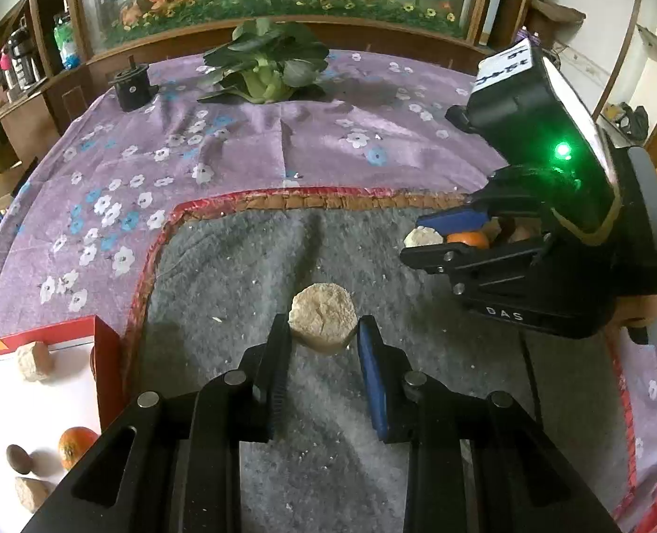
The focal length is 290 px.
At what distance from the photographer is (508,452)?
4.8cm

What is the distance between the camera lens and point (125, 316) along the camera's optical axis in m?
0.164

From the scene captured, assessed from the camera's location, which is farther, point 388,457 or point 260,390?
point 388,457

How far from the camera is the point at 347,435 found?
0.454 ft

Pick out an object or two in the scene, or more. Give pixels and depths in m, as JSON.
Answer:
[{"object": "red-edged white cardboard box", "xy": [103, 348], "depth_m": 0.128}, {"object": "beige fruit chunk", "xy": [322, 324], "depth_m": 0.113}, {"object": "white paper label", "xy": [508, 69], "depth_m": 0.068}, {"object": "purple flowered tablecloth", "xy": [233, 146], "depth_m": 0.272}, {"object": "black box-shaped housing", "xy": [522, 104], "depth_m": 0.061}]

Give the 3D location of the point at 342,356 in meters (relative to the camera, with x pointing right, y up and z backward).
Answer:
(0.008, -0.053, -0.165)

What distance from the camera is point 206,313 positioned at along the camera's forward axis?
0.169 metres

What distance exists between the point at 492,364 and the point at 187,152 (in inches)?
13.12

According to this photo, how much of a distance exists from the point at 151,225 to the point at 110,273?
0.054 metres

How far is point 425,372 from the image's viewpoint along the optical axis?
0.536ft

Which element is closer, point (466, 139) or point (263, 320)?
point (263, 320)

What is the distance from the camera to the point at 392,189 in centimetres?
23.9

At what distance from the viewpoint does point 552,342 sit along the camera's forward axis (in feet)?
0.582

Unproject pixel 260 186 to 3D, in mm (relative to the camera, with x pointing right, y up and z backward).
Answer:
(-58, 69, -238)

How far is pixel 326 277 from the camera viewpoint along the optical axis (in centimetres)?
19.3

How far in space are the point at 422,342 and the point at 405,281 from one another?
45 mm

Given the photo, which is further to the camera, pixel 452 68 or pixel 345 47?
pixel 452 68

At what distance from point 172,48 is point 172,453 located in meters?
1.342
